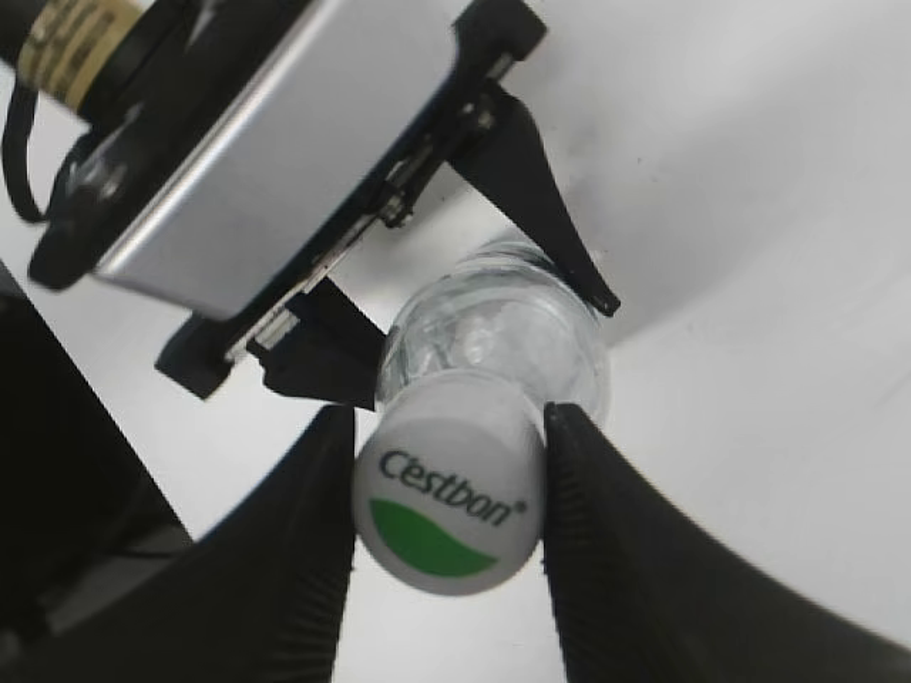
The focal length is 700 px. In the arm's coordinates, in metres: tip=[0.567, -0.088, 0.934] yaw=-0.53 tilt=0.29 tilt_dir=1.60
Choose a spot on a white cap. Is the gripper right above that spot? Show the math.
White cap: at (449, 483)
Spot straight below the gripper: (452, 461)
Error right in the image ≈ 0.002 m
Error up in the image ≈ 0.005 m, ignoring height (the point only appears below the landing spot because of the viewpoint)
Image right, in the arm's axes = (cos(yaw), sin(yaw)) = (cos(-0.53), sin(-0.53)) = (0.863, -0.506)
Image up, in the arm's axes = (-sin(yaw), cos(yaw)) = (0.506, 0.863)
Move = error right × image right + error up × image up = 0.002 × (0.863, -0.506) + 0.005 × (0.506, 0.863) = (0.004, 0.003) m
New position = tip + move = (0.567, -0.088) + (0.004, 0.003) = (0.571, -0.085) m
Length of the move = √(0.004² + 0.003²) = 0.005 m
Lined up (within 0.02 m)? 0.005 < 0.02, so yes
